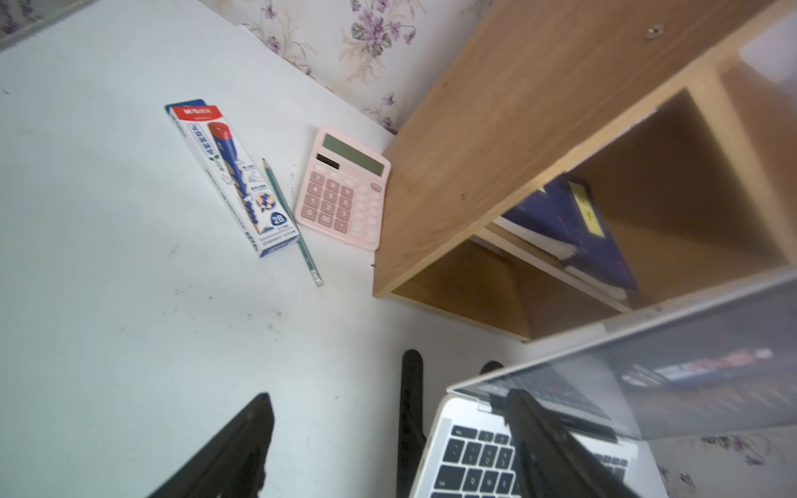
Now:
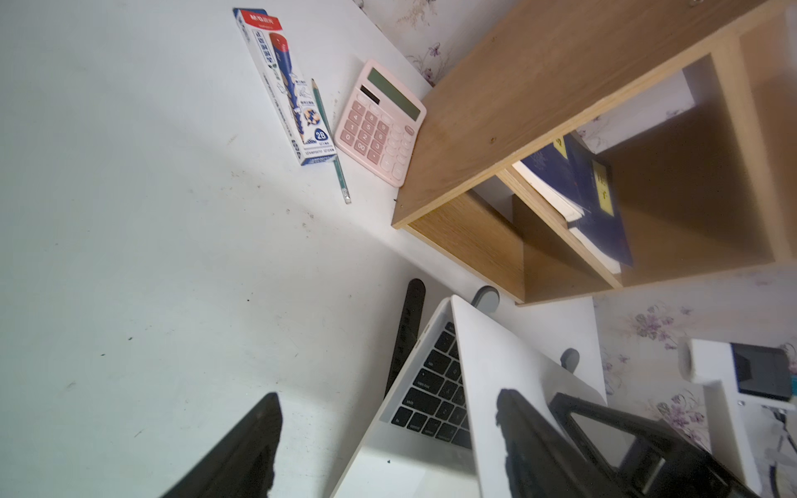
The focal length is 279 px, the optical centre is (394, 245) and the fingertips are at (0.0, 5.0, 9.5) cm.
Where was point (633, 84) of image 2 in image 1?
[606, 129]
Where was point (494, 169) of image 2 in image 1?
[470, 230]
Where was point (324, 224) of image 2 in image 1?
[295, 319]
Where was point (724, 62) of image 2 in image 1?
[702, 93]
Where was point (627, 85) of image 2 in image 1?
[599, 130]
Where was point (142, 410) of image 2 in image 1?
out of view
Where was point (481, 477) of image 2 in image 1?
out of view
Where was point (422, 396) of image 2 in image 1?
out of view
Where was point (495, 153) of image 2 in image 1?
[469, 212]
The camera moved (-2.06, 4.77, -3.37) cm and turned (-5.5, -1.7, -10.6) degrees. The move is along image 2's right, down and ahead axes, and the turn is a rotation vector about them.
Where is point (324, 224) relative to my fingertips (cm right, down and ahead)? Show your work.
In image 1: (295, 319)
Lens distortion: small, but non-square pixels can throw off triangulation
Depth ~ 33.6 cm
Right of the camera ~ -8.5 cm
Down from the camera ~ -2.3 cm
From the fingertips = (right, down, depth) - fingertips = (-8.5, -2.3, 33.6) - (0.0, 5.0, 9.5) = (-8.5, -7.3, 24.1) cm
Would the fingertips close on that exact spot? no
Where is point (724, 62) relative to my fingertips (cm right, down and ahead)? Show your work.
In image 1: (702, 93)
Lens distortion: small
With the camera's turn undone = (702, 93) rotated by (5.5, 1.7, 10.6) degrees = (765, 117)
Disparity in y = 117 - 62 = 55 px
Pixels from centre = 117 - 245 = -128 px
Depth = (focal length * move down - pixels from centre * move ahead) / disparity = (279 * 4.77 - (-128) * (-3.37)) / 55 = (1330.83 - 431.36) / 55 = 899.47 / 55 = 16.4 cm
Right of the camera ~ 19.4 cm
Down from the camera ~ -10.2 cm
From the fingertips = (right, down, depth) - fingertips = (19.4, -10.2, 16.4) - (0.0, 5.0, 9.5) = (19.4, -15.2, 6.9) cm
Would the fingertips close on that exact spot? no
